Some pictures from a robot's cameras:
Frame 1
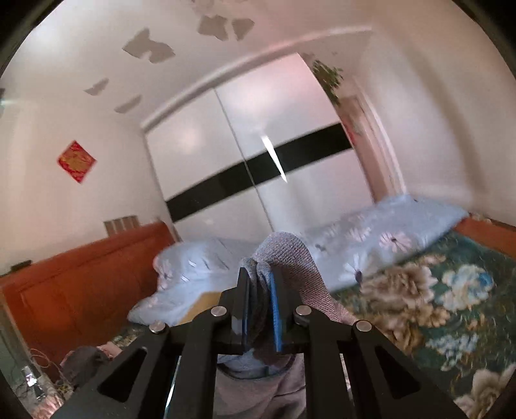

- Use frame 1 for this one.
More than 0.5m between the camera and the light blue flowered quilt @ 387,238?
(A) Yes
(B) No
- (A) Yes
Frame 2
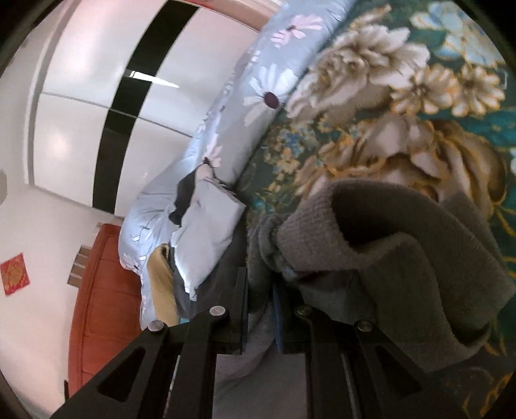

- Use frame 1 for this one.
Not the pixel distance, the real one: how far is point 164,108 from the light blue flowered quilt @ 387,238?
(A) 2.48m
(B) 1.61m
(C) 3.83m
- (A) 2.48m
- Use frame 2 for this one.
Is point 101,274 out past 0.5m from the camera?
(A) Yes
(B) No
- (A) Yes
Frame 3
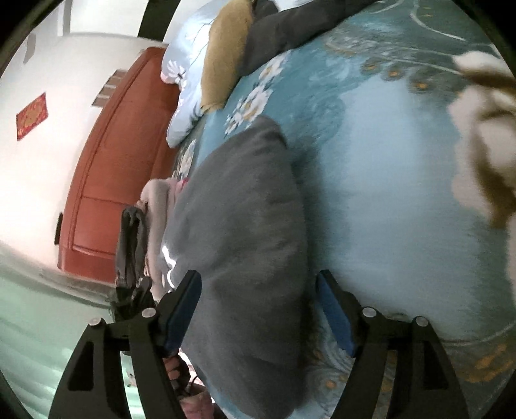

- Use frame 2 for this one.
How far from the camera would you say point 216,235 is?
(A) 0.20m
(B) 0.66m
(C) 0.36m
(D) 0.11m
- (C) 0.36m
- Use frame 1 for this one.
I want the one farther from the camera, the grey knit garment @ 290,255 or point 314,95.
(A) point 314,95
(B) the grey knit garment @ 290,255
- (A) point 314,95
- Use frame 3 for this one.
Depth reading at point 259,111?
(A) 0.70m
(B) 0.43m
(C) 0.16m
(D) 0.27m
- (D) 0.27m
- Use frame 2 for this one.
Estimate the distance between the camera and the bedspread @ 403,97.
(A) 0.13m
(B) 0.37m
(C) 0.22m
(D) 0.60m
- (A) 0.13m
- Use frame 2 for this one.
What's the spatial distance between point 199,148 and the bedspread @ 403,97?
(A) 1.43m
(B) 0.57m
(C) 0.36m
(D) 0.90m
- (D) 0.90m
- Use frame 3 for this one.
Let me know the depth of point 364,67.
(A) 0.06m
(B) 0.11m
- (B) 0.11m
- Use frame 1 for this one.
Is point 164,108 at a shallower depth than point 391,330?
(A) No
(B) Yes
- (A) No
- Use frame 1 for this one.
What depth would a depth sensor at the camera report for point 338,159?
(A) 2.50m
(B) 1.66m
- (B) 1.66m
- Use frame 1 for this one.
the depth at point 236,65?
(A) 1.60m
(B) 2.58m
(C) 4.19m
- (A) 1.60m
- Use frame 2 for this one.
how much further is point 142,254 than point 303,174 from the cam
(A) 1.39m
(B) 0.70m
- (B) 0.70m
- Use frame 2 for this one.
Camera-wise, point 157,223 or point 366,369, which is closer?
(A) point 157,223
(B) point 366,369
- (B) point 366,369
